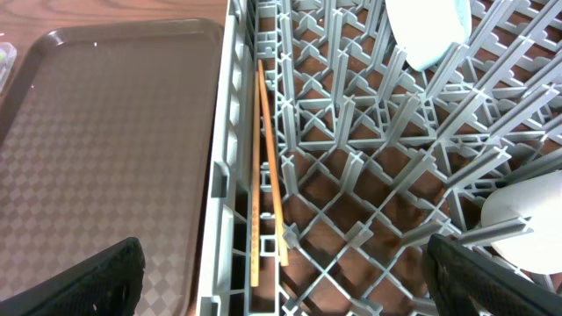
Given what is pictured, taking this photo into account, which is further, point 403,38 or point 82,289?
point 403,38

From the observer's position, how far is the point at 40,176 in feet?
1.13

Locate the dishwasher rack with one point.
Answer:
(230, 132)

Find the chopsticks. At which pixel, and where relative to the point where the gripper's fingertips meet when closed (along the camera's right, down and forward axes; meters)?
(256,167), offset (-0.022, -0.024, 0.206)

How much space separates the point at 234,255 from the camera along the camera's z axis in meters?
0.25

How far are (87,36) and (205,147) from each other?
0.28 meters

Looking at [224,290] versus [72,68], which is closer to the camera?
[224,290]

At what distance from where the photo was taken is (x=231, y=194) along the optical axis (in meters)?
0.24

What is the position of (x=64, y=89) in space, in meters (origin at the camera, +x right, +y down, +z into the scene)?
(-0.301, -0.095, 0.397)

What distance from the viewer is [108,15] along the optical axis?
45.1 cm

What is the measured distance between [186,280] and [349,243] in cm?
16.2

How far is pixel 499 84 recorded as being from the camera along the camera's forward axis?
0.33m

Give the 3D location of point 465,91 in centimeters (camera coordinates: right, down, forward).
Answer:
(21.0, -7.3, 31.6)

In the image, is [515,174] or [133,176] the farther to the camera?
[133,176]

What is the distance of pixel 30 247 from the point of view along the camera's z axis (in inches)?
12.17

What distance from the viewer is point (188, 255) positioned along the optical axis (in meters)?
0.29

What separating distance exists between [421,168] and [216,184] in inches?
6.41

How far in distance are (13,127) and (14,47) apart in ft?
0.51

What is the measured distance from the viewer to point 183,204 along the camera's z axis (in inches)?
12.25
